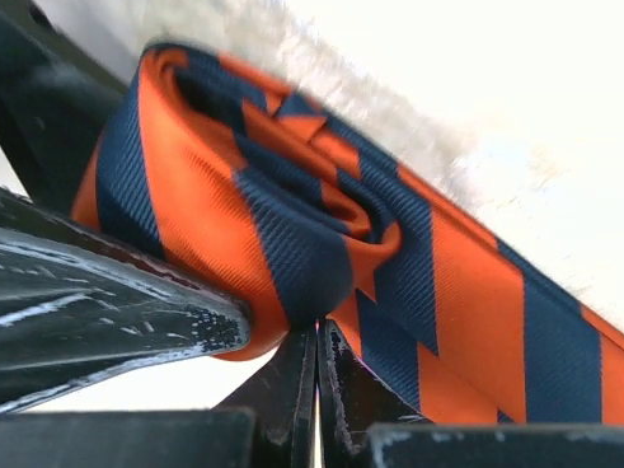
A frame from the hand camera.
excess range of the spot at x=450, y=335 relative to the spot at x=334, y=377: 4.8 cm
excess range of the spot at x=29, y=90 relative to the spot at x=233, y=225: 3.2 cm
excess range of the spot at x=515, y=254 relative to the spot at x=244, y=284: 2.3 cm
